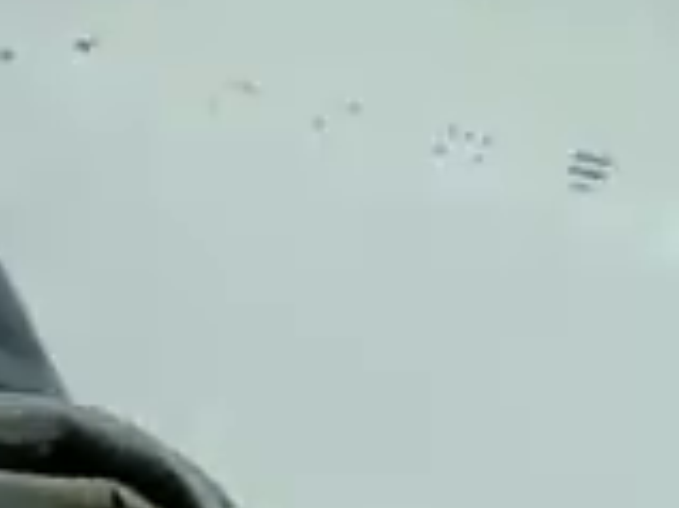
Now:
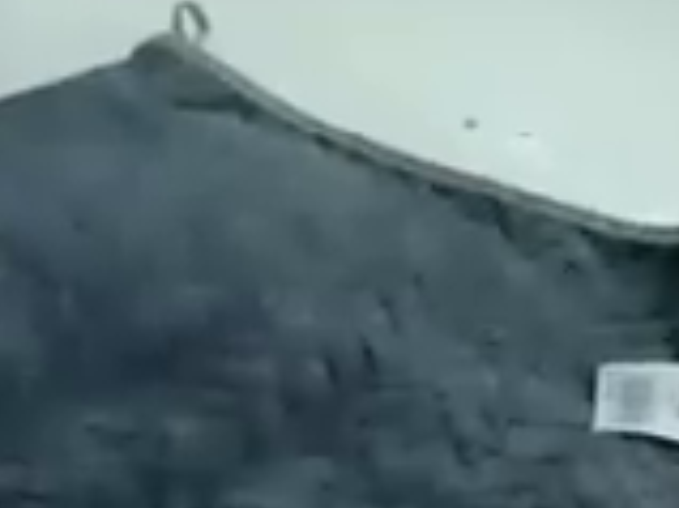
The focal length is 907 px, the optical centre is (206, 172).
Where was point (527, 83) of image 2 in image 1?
out of view
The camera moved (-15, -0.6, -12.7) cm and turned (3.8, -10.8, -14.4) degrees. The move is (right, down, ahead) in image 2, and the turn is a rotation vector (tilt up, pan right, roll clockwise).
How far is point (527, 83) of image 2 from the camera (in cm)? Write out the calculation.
Same point in image 1: out of view, so can't triangulate
Estimated depth ~ 57.3 cm
